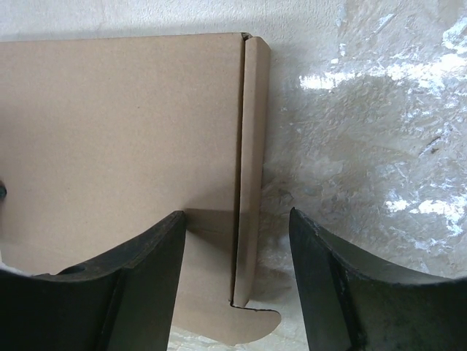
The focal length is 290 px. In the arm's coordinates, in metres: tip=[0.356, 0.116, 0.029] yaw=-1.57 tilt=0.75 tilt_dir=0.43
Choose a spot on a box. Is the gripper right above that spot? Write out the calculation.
Box: at (125, 131)
Spot straight below the gripper: (236, 214)
Error right in the picture ~ -0.057 m
Error up in the picture ~ 0.042 m
Picture right, in the arm's axes = (cos(yaw), sin(yaw)) = (cos(-1.57), sin(-1.57)) = (0.001, -1.000)
Picture up, in the arm's axes = (-sin(yaw), cos(yaw)) = (1.000, 0.001)
Move = error right * picture right + error up * picture up = -0.057 * (0.001, -1.000) + 0.042 * (1.000, 0.001) = (0.042, 0.057) m
Goal = tip + move = (0.356, 0.116) + (0.042, 0.057) = (0.398, 0.173) m
Distance to move = sqrt(0.042**2 + 0.057**2) = 0.071 m
Lined up (within 0.02 m)? 0.071 >= 0.02, so no
